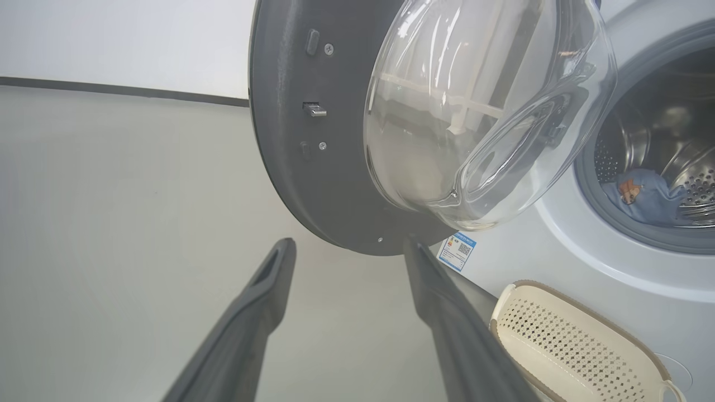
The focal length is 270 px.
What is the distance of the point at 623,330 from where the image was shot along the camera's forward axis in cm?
48.0

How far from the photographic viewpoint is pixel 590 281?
49.8 centimetres

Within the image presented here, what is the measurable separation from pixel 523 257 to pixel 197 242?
0.758 metres

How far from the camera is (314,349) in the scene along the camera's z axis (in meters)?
0.514

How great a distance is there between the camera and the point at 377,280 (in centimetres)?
66.5

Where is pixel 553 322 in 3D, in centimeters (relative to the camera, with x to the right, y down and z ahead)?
(39.8, 26.0, 54.8)

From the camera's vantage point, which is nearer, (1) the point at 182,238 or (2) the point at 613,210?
(2) the point at 613,210

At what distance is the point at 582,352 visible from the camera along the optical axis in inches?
20.62

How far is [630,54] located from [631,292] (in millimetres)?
392

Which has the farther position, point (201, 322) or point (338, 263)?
point (338, 263)

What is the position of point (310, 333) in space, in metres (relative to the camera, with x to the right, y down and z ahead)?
(-0.094, 0.271, 0.539)

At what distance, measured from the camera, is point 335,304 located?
1.959 feet

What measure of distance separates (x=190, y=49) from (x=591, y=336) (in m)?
1.712

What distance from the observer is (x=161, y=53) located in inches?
47.85

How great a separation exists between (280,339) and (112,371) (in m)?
0.276

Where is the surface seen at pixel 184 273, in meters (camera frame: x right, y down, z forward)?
(-0.387, 0.175, 0.605)

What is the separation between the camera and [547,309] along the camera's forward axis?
0.549 m

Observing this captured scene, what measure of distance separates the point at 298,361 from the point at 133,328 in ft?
1.040

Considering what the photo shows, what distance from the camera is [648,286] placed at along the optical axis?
445 millimetres

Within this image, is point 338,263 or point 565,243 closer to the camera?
point 565,243

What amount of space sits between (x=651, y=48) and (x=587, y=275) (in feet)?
1.250
